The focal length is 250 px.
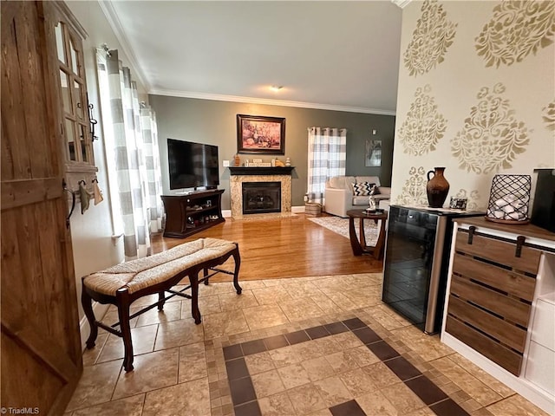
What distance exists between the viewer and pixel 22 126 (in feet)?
3.20

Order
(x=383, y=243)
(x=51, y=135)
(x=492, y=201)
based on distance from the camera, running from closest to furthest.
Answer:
(x=51, y=135), (x=492, y=201), (x=383, y=243)

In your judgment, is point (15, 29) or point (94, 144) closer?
point (15, 29)

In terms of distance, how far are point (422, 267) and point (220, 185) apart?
4.55 meters

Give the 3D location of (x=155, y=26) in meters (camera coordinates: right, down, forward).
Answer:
(-1.31, -1.95, 2.67)

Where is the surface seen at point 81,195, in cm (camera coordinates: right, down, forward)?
(-122, -8, 155)

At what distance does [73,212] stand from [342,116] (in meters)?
6.03

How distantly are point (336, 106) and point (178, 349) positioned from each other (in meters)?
6.03

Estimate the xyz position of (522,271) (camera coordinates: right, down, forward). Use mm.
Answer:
(1167, 304, 1184)

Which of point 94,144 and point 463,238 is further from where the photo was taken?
point 94,144

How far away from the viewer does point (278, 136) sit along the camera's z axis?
5.86m

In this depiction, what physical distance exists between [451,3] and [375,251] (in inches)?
94.3

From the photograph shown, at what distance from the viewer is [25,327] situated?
0.94 m

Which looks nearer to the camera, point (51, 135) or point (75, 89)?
point (51, 135)

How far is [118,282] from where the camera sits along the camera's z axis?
55.7 inches

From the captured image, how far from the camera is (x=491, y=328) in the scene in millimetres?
1324

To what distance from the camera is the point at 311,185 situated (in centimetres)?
616

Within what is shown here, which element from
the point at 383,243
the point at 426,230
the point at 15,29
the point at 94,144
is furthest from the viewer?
the point at 383,243

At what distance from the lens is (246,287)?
92.4 inches

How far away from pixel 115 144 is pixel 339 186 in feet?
15.3

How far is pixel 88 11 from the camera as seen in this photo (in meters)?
1.95

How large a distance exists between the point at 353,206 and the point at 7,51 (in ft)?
17.7

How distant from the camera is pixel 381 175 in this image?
693 cm
